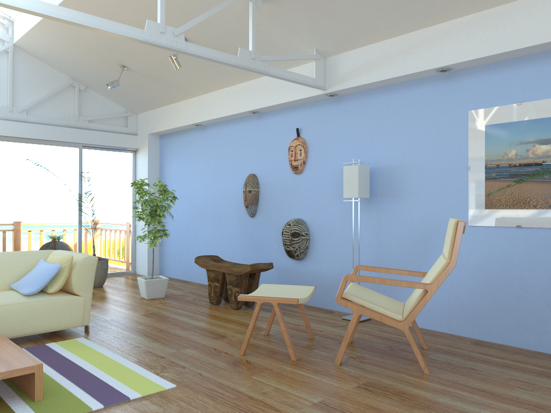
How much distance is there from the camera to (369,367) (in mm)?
3145

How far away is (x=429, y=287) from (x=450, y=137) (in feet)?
5.10

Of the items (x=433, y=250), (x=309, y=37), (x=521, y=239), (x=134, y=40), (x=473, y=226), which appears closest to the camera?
(x=134, y=40)

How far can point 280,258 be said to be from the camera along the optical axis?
5502 millimetres

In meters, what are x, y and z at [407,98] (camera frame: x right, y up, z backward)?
(1.19, 0.97, -4.31)

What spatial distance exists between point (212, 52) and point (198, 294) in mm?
3058

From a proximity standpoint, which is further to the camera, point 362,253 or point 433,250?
point 362,253

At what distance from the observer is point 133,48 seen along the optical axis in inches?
221

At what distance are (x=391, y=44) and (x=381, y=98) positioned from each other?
0.51 meters

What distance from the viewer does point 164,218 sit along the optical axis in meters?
5.84

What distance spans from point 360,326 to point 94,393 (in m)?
2.38

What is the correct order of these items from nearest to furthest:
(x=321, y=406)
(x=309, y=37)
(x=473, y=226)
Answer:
(x=321, y=406) → (x=473, y=226) → (x=309, y=37)

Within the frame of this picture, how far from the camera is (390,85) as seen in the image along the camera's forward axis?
175 inches

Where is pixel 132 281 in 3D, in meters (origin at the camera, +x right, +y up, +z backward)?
(-2.05, -1.07, -6.83)

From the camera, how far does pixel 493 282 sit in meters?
3.75

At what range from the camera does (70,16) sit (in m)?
3.05

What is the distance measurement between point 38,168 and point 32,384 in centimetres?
476

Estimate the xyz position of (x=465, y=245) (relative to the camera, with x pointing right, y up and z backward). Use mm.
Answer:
(1557, -320, -3917)

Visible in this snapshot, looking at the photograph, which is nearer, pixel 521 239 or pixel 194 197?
pixel 521 239

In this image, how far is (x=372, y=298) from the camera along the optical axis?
3477mm

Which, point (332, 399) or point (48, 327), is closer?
point (332, 399)

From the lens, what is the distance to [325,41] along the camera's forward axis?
450 centimetres

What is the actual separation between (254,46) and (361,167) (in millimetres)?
1451
